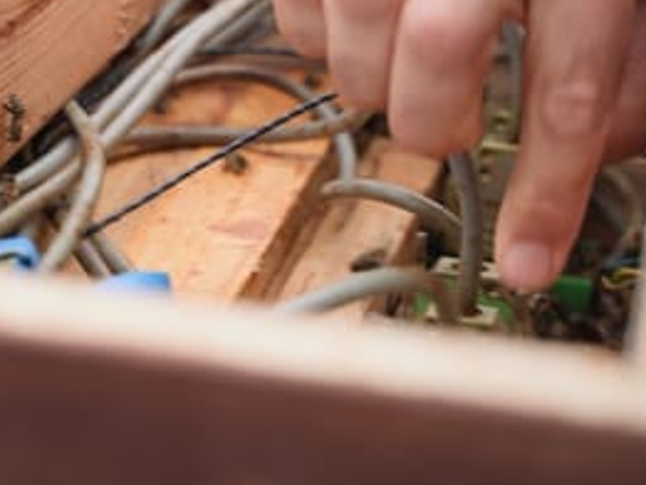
What's the straight distance from the point at (x=461, y=60) over to the black wire located at (x=206, y=162)? About 15 cm
How far is the black wire located at (x=206, y=162) from where the picture was taken? About 69 cm
Less than 60 cm from the camera: is that where the grey cable located at (x=152, y=43) is? Answer yes or no. No
